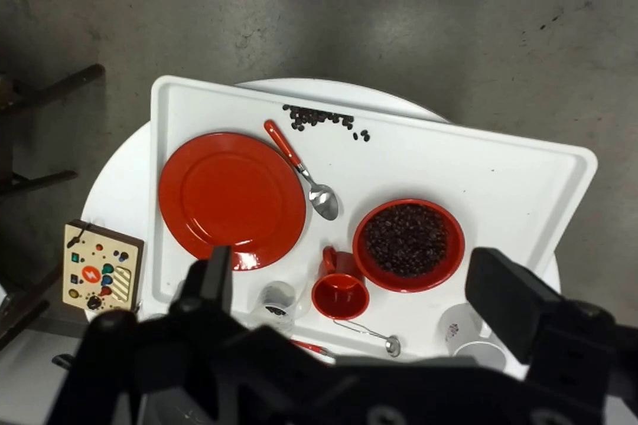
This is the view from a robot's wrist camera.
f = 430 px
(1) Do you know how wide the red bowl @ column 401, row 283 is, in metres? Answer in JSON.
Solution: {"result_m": 0.165}
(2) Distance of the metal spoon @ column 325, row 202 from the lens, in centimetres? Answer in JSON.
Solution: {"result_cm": 70.6}
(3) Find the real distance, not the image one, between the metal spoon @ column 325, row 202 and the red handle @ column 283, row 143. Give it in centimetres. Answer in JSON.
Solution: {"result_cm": 11.9}
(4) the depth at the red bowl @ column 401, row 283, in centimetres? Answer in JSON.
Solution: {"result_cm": 70.0}
